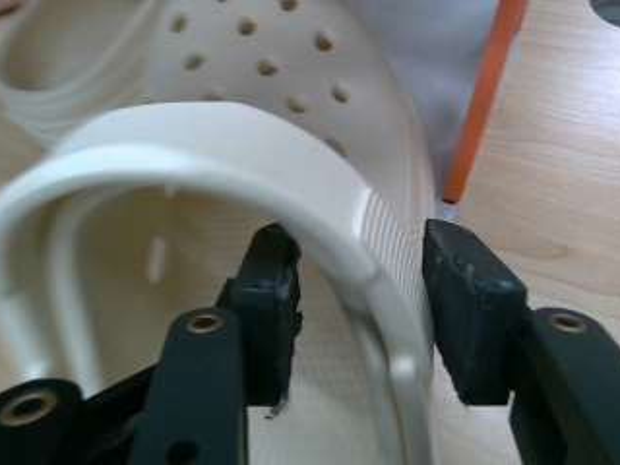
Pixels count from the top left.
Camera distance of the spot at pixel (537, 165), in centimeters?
Looks like 18.7 cm.
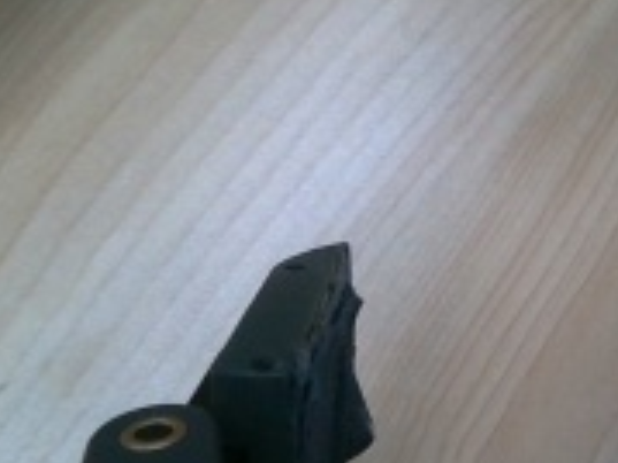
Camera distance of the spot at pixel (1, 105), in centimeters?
Looks like 17.6 cm.
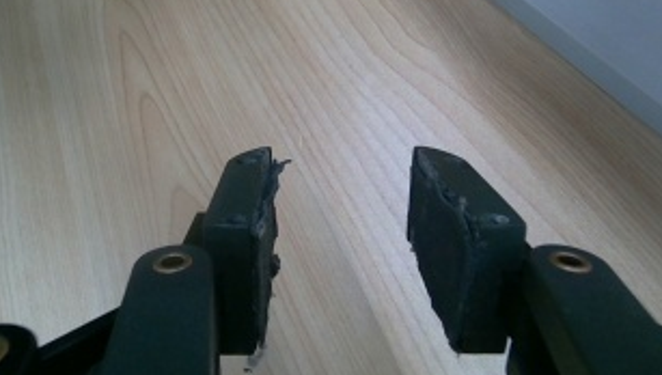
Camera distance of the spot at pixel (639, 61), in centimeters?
Looks like 18.8 cm.
